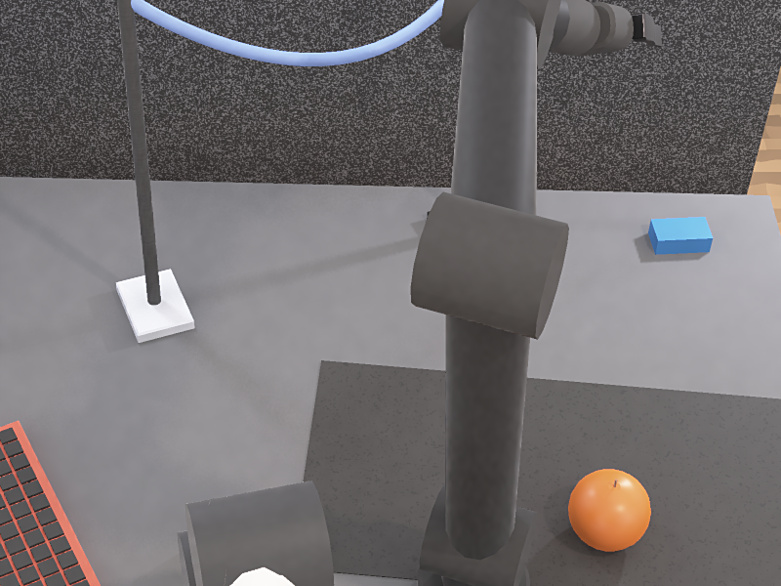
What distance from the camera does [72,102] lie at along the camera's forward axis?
6.360 ft

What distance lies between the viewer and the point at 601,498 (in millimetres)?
1470

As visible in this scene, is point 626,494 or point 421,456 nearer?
point 626,494

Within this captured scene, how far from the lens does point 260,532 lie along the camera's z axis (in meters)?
1.085

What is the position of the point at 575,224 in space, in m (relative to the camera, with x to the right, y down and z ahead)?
(0.221, -0.082, 1.853)

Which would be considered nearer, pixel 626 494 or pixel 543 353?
pixel 626 494

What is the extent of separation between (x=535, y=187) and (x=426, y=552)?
16.10 inches

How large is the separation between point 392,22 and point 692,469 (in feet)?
2.129

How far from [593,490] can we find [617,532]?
0.149ft

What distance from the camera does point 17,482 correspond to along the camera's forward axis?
1525mm

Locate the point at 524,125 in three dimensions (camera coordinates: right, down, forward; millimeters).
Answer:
(100, -124, 1151)

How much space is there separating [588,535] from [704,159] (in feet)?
2.309

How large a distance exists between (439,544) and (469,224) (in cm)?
44.4

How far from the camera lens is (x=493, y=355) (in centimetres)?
108.4

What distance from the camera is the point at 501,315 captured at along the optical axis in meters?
1.018

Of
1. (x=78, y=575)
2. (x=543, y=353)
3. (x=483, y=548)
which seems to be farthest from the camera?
(x=543, y=353)

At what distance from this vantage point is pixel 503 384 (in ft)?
3.674

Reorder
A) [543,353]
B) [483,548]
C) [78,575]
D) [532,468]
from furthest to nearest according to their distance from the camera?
[543,353], [532,468], [78,575], [483,548]

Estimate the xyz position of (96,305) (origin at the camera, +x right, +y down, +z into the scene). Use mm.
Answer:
(-328, 14, 1726)

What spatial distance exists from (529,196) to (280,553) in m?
0.304

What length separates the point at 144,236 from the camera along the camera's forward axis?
5.370 ft

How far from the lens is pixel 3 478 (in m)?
1.528
